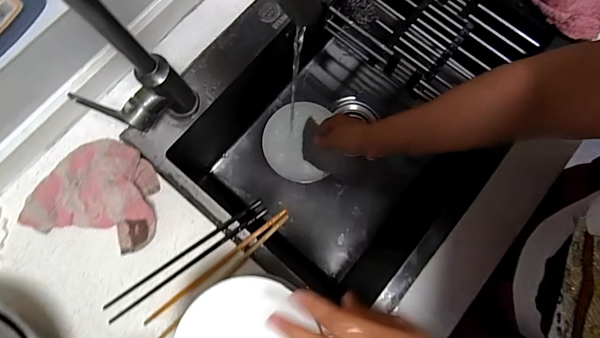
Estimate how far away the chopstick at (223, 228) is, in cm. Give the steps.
Endpoints: (104, 310), (260, 202)
True span: about 25.4 cm
Span in pixels = sqrt((260 - 104)^2 + (310 - 202)^2) = 190 px
Focal length: about 360 px
Depth = focal length * true span / span in pixels = 360 * 25.4 / 190 = 48.1 cm
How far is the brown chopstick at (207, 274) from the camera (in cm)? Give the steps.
Endpoints: (144, 322), (286, 212)
True span: about 23.9 cm
Span in pixels = sqrt((286 - 144)^2 + (322 - 212)^2) = 180 px
Depth = focal length * true span / span in pixels = 360 * 23.9 / 180 = 47.8 cm
